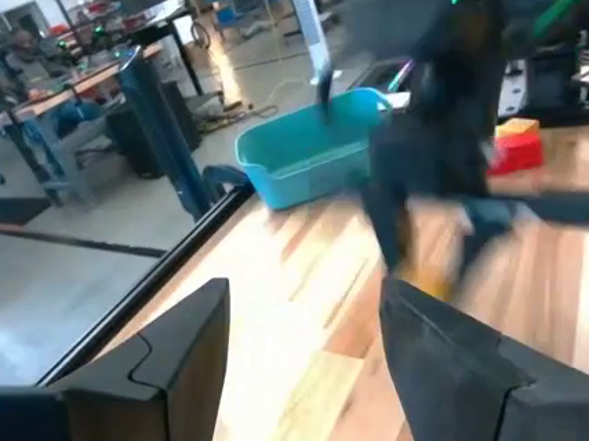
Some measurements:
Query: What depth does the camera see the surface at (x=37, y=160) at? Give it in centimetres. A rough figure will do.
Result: 365
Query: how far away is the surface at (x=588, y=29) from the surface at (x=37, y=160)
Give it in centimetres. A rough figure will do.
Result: 403
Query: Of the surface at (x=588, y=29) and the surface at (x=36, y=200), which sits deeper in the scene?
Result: surface at (x=36, y=200)
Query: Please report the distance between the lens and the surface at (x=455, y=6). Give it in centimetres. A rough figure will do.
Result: 25
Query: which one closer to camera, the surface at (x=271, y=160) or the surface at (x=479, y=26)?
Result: surface at (x=479, y=26)
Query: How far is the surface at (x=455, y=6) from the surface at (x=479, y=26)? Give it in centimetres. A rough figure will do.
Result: 3
